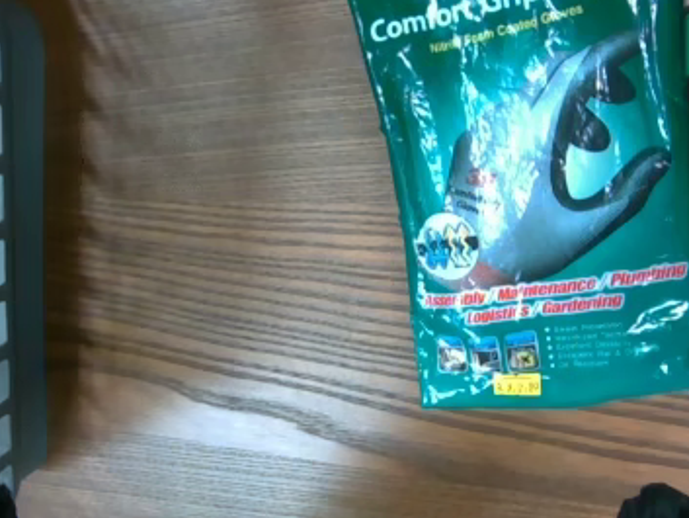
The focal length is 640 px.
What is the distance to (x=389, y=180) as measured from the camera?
0.323 meters

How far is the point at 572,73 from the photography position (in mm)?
272

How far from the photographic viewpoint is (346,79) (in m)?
0.320

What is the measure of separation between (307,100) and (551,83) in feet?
0.391

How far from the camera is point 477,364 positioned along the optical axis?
1.008ft

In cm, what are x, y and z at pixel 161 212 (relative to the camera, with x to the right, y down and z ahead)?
(-10.6, -2.7, 36.6)

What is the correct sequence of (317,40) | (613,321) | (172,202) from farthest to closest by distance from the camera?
(172,202), (317,40), (613,321)

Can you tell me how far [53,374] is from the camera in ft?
1.360

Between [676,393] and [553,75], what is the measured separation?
0.161 m

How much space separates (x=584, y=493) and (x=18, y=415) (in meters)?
0.338

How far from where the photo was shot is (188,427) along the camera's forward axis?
1.284 ft

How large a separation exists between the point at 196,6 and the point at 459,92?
14.9 cm

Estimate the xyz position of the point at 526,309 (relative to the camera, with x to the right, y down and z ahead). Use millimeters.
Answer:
(83, 24, 293)

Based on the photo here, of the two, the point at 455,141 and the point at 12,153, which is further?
the point at 12,153

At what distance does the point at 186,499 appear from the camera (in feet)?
1.326

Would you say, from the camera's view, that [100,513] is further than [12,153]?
Yes

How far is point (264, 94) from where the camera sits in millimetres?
334

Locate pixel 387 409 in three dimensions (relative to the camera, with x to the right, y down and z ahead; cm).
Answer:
(2.4, 8.4, 34.8)

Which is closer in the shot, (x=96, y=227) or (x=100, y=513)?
(x=96, y=227)

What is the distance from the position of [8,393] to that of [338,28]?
279 mm

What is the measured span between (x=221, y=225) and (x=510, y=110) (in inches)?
6.54

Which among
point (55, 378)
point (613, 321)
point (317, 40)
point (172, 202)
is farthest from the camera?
point (55, 378)

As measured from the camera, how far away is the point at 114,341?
0.395 meters
